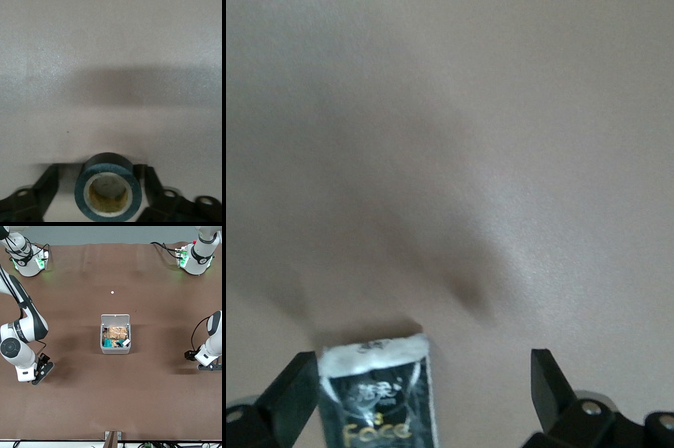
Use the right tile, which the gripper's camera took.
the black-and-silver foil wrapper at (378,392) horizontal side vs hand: Left
